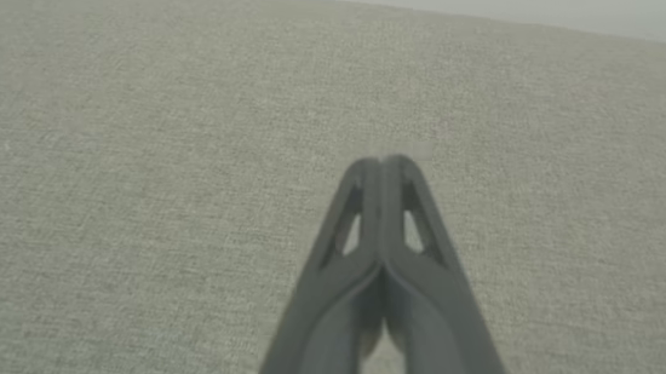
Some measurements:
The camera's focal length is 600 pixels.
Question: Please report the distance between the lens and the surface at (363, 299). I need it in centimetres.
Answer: 8.0 centimetres.

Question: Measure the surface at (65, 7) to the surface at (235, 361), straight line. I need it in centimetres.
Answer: 33.0 centimetres.

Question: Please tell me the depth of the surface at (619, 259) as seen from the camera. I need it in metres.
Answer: 0.256 metres.

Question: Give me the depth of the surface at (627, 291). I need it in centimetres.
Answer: 24.4 centimetres.

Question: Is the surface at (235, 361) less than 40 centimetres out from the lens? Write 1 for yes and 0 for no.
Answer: 1

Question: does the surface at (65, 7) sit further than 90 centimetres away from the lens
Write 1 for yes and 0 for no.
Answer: 0

